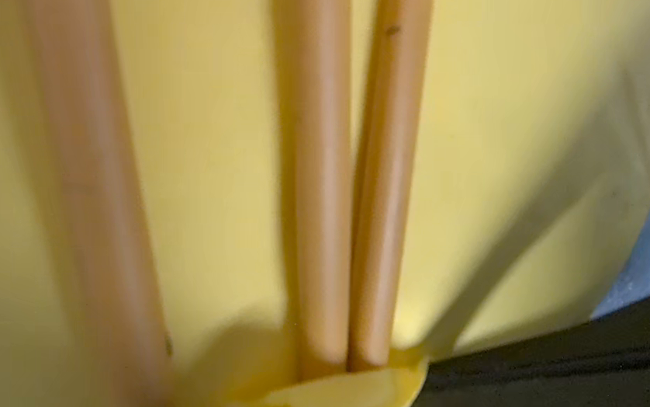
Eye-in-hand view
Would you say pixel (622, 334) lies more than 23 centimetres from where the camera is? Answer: nope
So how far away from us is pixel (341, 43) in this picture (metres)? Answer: approx. 0.067 metres
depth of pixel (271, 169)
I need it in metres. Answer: approx. 0.072 metres
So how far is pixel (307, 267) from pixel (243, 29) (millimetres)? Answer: approx. 35 millimetres
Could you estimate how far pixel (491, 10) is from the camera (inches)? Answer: approx. 3.3 inches
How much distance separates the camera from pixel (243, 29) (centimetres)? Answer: approx. 6.2 centimetres
